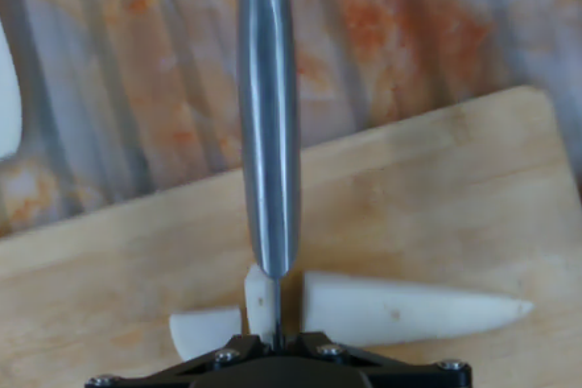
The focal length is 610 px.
Tell me if the radish at x=371, y=312 is wider than 1 cm. Yes
How far from the camera would you say the radish at x=371, y=312 is (centimeters)? Digits only. 27.3
I'm wondering how far the radish at x=371, y=312 is from the bamboo cutting board at x=441, y=203. Measure in centimeters. Digits only. 6.2
How long is the radish at x=371, y=312 in actual size (centimeters)? Digits only. 9.2
